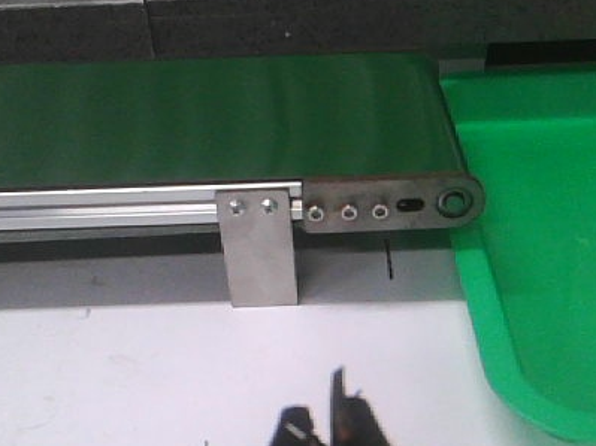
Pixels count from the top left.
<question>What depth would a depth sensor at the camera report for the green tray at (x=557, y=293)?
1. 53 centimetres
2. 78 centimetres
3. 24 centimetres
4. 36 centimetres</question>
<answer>4. 36 centimetres</answer>
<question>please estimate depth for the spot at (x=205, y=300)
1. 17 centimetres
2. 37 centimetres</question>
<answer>2. 37 centimetres</answer>
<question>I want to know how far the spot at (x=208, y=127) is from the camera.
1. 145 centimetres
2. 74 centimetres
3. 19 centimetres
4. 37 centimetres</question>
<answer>4. 37 centimetres</answer>
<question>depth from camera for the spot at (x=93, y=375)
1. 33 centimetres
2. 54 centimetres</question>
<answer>1. 33 centimetres</answer>
